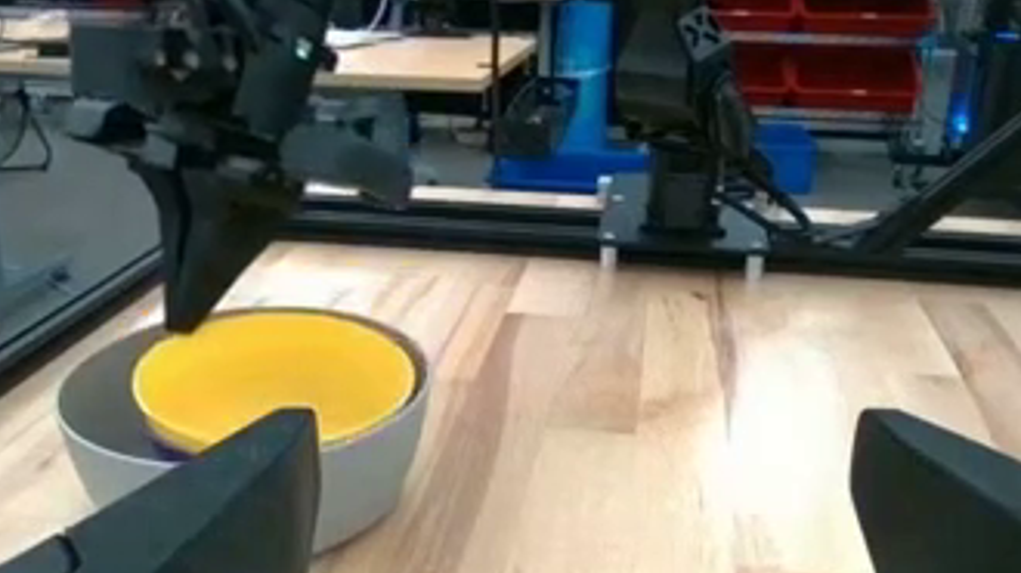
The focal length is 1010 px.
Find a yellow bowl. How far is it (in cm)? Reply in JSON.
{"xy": [264, 360], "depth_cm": 47.7}
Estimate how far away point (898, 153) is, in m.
3.610
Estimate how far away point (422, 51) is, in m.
2.328
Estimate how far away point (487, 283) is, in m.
0.717
